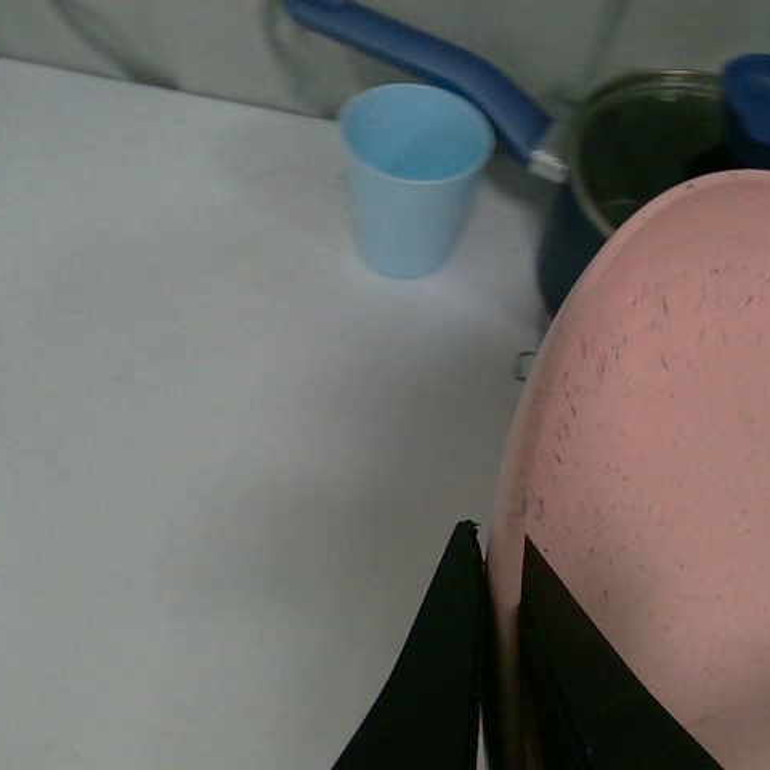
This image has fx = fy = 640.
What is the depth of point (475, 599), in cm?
8.0
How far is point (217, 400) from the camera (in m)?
0.329
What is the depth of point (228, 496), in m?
0.303
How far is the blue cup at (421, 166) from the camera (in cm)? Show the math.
Physical size: about 10.0 cm
Opposite edges: (410, 83), (436, 269)
Apparent size = sqrt((436 - 410)^2 + (269 - 83)^2) = 188 px
Distance from the camera = focal length * physical size / apparent size = 640 * 10.0 / 188 = 34.0 cm
